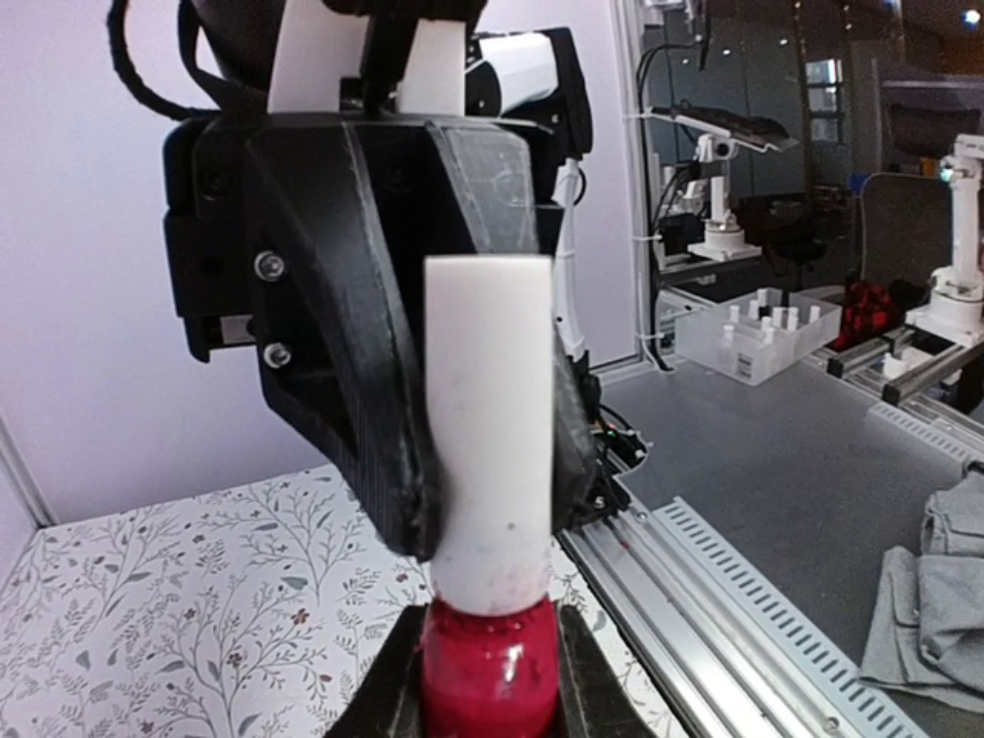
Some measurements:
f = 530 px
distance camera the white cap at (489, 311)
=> 5.8 cm
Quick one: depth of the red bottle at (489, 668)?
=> 6.1 cm
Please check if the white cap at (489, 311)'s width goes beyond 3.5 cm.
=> No
